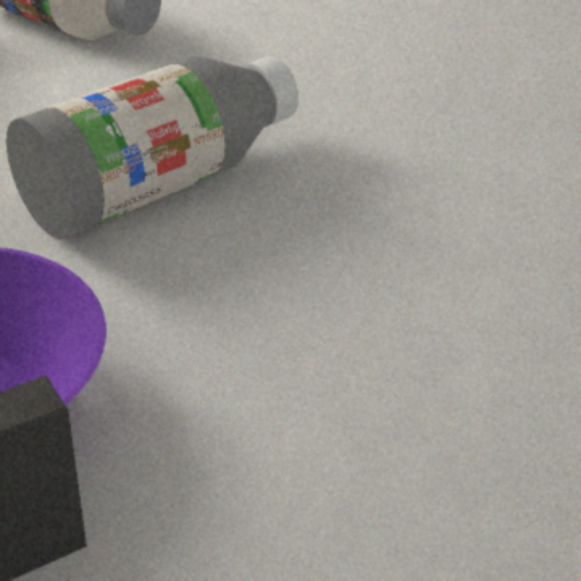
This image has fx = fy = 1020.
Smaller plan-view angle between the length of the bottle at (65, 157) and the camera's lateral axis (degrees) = 41
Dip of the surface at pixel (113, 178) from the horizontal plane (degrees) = 79
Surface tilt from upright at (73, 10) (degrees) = 3
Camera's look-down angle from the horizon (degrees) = 38
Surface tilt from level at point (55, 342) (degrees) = 47
